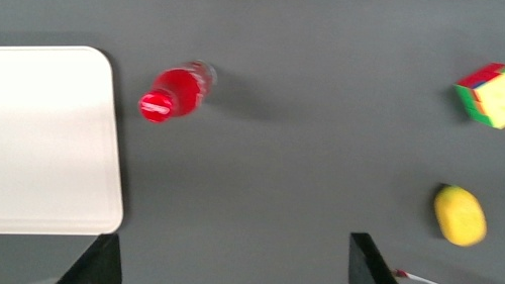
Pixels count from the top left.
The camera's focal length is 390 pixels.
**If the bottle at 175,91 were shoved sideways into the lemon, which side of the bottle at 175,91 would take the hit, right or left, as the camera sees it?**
right

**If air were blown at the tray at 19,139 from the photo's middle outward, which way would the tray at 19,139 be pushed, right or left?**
left

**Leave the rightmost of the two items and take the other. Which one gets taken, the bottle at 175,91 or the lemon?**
the bottle

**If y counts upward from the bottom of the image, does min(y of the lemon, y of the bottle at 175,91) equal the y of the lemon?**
yes

